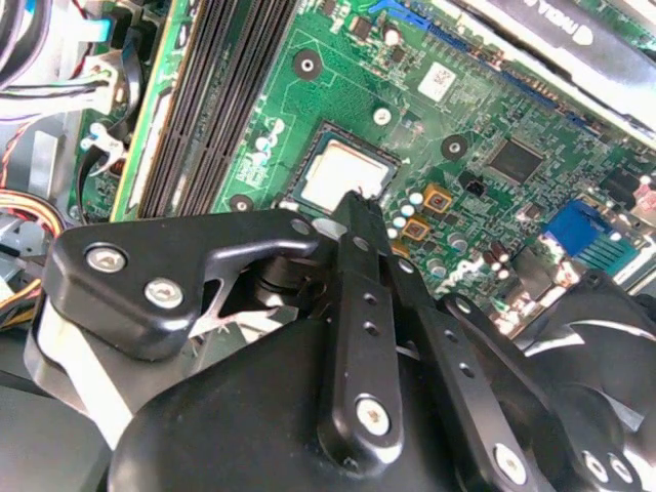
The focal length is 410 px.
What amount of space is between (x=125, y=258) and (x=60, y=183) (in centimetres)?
17.4

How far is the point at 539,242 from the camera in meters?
0.212

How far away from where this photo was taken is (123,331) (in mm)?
68

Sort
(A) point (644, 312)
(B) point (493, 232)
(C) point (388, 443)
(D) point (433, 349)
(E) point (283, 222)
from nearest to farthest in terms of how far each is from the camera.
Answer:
(C) point (388, 443), (D) point (433, 349), (E) point (283, 222), (A) point (644, 312), (B) point (493, 232)

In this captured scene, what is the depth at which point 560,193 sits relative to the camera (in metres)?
0.197

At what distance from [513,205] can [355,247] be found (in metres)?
0.121

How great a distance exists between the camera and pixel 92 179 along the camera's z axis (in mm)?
200

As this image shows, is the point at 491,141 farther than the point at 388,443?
Yes

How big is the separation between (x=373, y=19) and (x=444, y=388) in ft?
0.464

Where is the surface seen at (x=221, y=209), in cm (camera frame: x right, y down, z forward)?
(-5.4, -1.7, 20.8)

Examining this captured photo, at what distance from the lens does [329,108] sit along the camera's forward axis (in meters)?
0.178

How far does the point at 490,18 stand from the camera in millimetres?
96

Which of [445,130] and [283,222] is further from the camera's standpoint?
[445,130]

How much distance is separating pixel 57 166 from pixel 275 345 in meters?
0.191

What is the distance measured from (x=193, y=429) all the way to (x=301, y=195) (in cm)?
14.9

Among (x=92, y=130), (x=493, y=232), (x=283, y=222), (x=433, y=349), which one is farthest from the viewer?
(x=493, y=232)

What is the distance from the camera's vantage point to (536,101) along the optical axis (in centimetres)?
17.4

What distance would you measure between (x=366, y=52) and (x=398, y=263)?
0.307 feet

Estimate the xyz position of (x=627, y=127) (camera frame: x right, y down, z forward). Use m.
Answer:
(0.082, -0.032, 0.110)

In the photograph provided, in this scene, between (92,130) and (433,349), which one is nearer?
(433,349)

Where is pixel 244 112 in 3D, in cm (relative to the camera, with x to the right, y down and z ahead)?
(-3.5, -5.6, 17.4)

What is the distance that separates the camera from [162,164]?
0.614 ft

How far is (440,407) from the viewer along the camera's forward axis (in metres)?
0.079
